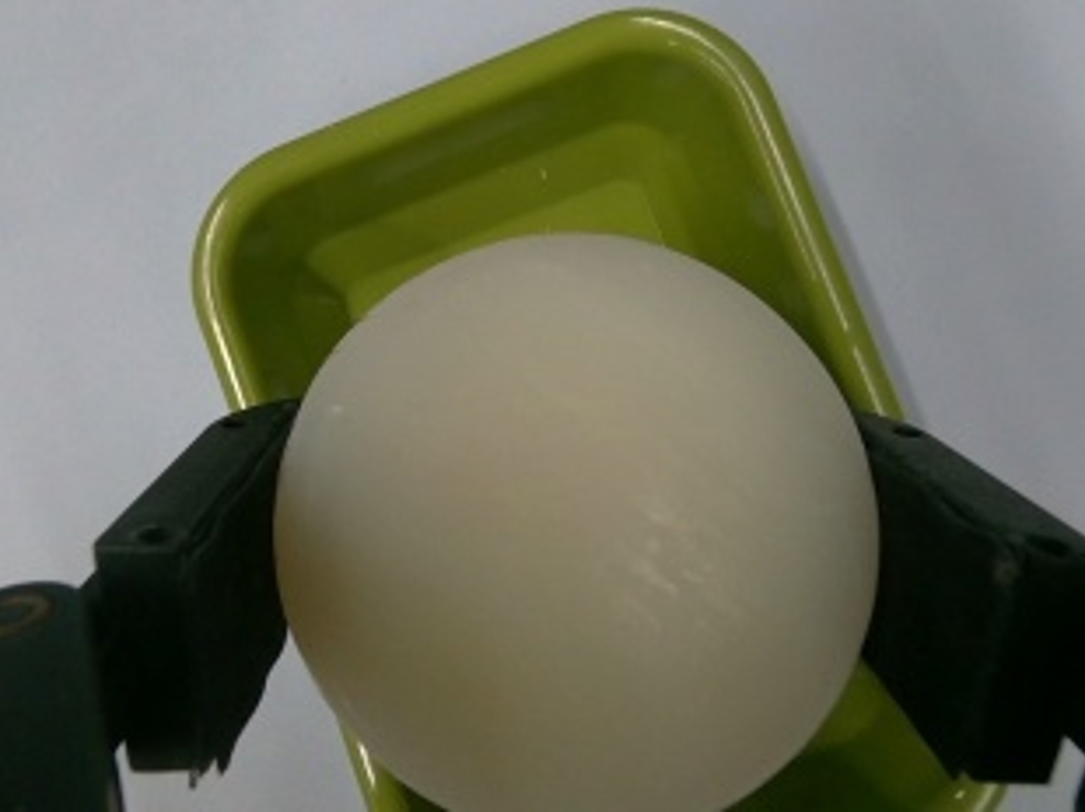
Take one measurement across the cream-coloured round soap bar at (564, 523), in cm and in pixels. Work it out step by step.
True size ≈ 6.2 cm
Edge pixels: (278, 523), (873, 523)
Apparent size = 873 - 278 = 595 px
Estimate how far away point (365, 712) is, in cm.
7.6
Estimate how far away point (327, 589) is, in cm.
7.7
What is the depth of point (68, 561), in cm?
15.4
